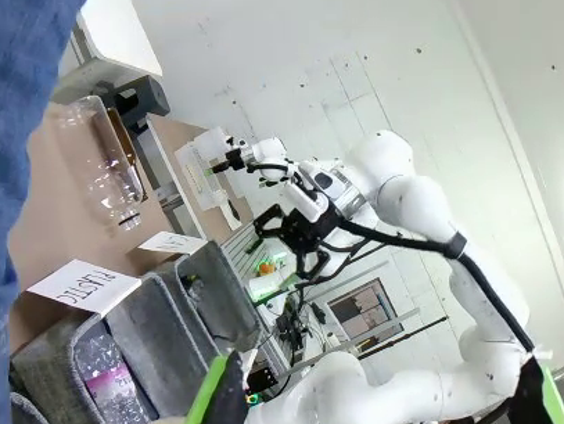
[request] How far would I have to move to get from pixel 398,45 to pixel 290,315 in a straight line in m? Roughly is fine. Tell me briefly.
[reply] Around 2.5 m.
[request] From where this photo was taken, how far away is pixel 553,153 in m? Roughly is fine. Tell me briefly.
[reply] Pixel 553,153 sits about 3.2 m away.
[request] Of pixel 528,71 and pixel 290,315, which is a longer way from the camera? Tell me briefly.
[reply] It would be pixel 528,71.
